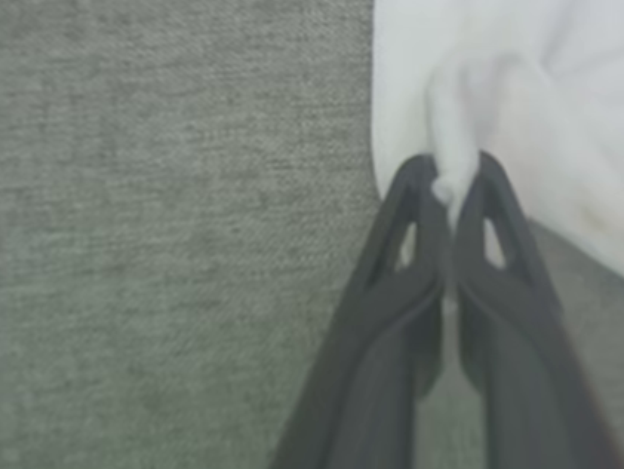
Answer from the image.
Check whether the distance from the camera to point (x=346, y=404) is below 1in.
No.
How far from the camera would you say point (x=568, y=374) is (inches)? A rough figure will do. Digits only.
3
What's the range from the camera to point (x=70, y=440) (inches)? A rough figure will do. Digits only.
5
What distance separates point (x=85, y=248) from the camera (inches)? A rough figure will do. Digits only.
5
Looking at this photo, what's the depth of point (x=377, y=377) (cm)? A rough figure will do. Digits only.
7
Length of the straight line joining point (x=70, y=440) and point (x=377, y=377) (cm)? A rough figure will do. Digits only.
7
